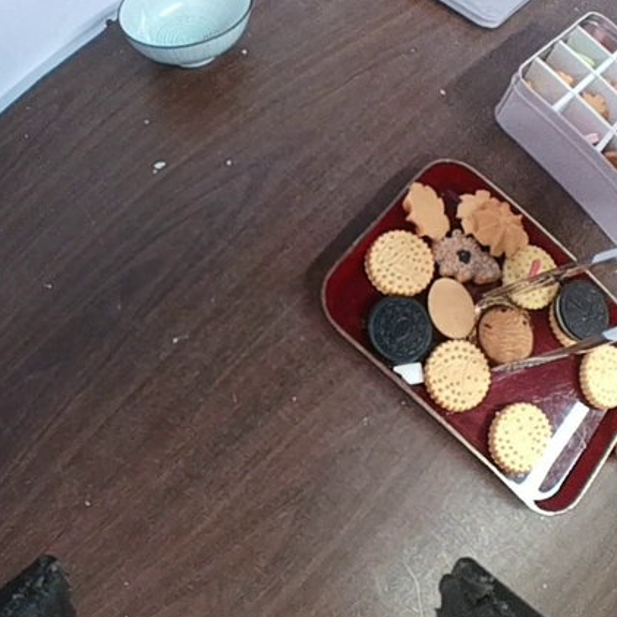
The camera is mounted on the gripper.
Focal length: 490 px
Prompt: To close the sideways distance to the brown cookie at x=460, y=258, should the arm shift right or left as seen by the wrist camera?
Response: Right.

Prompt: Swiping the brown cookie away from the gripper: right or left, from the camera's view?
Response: Right.

